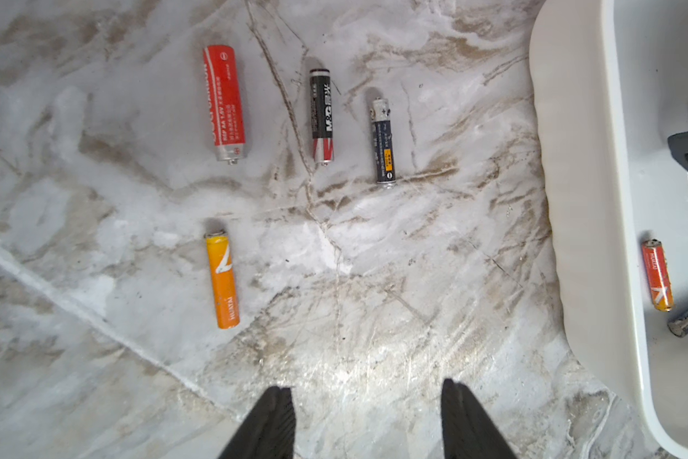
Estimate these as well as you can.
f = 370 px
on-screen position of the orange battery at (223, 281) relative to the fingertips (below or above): above
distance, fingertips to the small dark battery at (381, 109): 12.8 centimeters
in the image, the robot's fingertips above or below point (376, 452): above
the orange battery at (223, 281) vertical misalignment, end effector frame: down by 2.6 centimeters
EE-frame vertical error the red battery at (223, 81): up by 5.5 centimeters
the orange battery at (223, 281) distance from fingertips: 10.7 centimeters
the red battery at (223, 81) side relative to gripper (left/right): left
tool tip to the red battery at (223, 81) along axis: 10.7 centimeters
